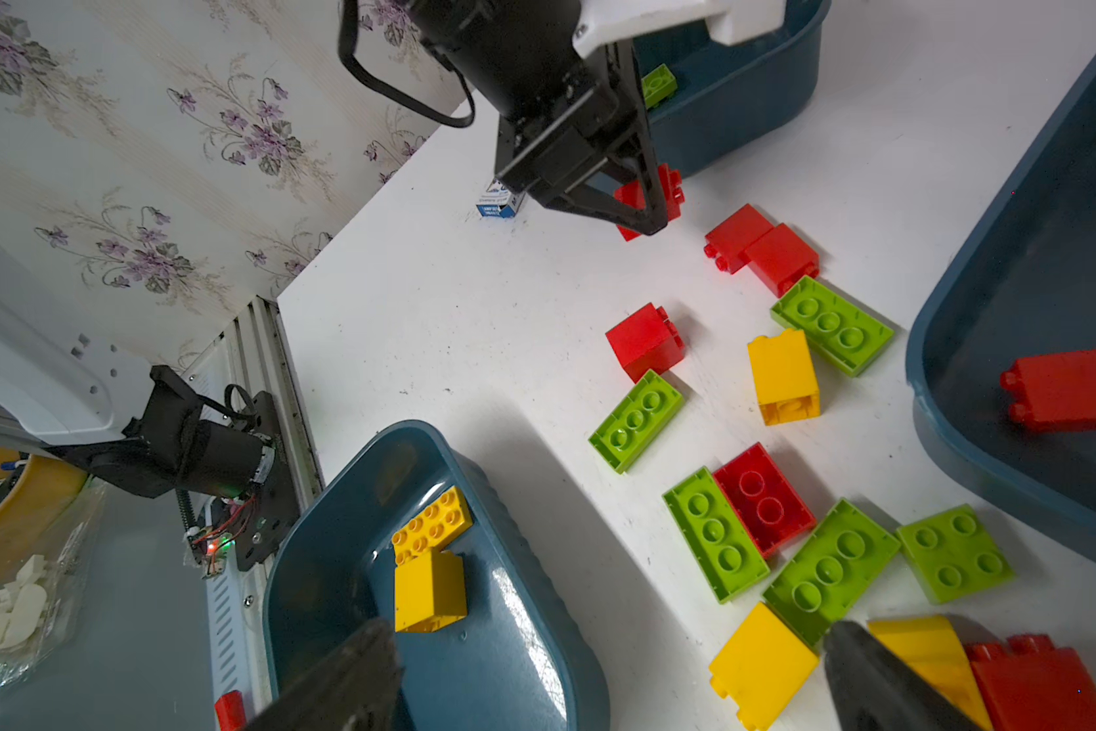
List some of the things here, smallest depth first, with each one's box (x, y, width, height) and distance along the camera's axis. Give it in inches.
green toy brick: [897, 505, 118, 99]; 7.6 in
green toy brick: [764, 499, 137, 150]; 8.7 in
green toy brick: [663, 467, 107, 136]; 9.5 in
yellow toy brick: [748, 329, 73, 97]; 9.5 in
green toy brick: [771, 277, 123, 100]; 10.3 in
yellow toy brick: [395, 550, 72, 83]; 11.0 in
green toy brick: [589, 370, 95, 103]; 11.8 in
dark blue plastic bin: [634, 0, 196, 177]; 12.5 in
yellow toy brick: [391, 486, 81, 80]; 12.8 in

